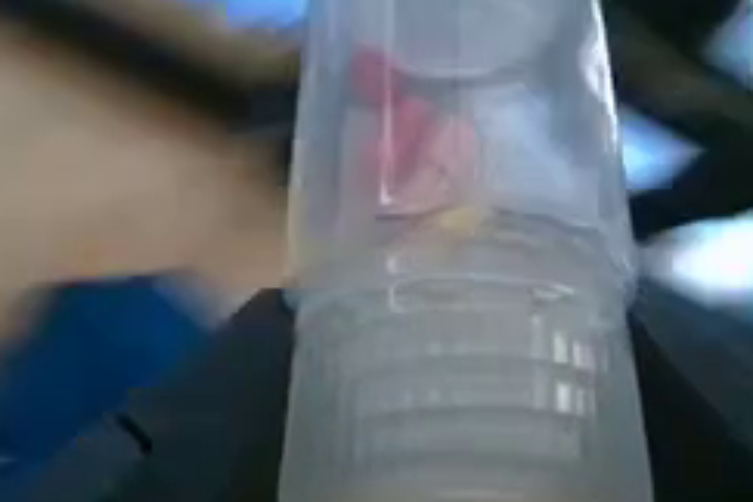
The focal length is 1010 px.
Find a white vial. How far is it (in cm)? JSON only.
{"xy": [466, 450], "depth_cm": 7.9}
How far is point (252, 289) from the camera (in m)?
0.617
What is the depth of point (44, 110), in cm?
68.6
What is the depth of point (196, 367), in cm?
8.4
